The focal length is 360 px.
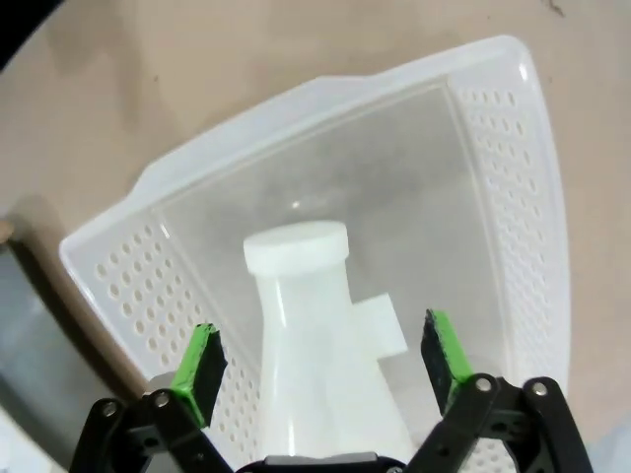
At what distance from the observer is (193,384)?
101 millimetres

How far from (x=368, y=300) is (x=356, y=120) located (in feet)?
0.37

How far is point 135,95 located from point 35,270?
172 millimetres

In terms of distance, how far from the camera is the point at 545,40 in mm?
152

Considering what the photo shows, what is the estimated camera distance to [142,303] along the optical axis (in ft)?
0.59

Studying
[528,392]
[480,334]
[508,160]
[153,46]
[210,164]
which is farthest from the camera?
[480,334]

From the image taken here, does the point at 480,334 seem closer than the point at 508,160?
No

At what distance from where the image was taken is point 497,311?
22.8cm

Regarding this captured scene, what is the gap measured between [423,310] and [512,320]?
68 millimetres

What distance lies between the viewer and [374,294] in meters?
0.23

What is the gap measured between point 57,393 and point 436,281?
16.30 inches

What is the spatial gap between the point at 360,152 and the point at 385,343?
0.13 m

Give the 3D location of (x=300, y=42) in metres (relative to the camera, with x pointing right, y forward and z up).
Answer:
(-0.008, 0.167, 0.107)

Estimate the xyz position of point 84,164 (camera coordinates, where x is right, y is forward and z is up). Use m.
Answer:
(-0.155, 0.200, 0.055)

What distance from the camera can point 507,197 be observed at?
166 mm

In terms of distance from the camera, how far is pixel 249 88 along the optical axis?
179mm

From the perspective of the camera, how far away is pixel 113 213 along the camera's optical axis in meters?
0.13

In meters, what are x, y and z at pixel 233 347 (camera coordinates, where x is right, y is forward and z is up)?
(-0.060, 0.248, -0.074)

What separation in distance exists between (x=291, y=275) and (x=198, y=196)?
3.29 inches

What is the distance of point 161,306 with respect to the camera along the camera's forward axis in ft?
0.64

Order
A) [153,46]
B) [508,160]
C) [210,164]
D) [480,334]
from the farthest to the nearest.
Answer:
[480,334]
[153,46]
[508,160]
[210,164]

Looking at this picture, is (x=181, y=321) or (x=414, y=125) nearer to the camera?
(x=414, y=125)
